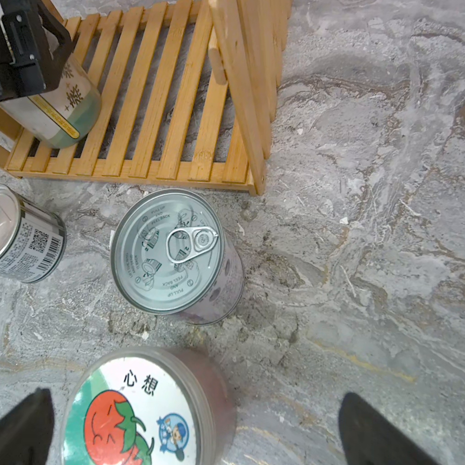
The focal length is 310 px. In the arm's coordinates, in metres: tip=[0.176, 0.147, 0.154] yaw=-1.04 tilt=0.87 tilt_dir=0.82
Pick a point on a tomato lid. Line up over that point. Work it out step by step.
Tomato lid: at (137, 430)
Spot straight below the gripper: (260, 380)
Error right in the image ≈ -0.052 m
Error up in the image ≈ -0.019 m
Image right, in the arm's axes = (cos(yaw), sin(yaw)) = (cos(-1.04), sin(-1.04)) = (0.506, -0.862)
Image up, in the arm's axes = (-sin(yaw), cos(yaw)) = (0.862, 0.506)
Move = error right · image right + error up · image up = -0.052 · (0.506, -0.862) + (-0.019) · (0.862, 0.506) = (-0.043, 0.035) m
Target = tip + move = (0.176, 0.147) + (-0.043, 0.035) = (0.133, 0.182) m
Length of the move = √((-0.043)² + 0.035²) = 0.055 m
Already lined up (within 0.02 m)? 0.055 ≥ 0.02, so no
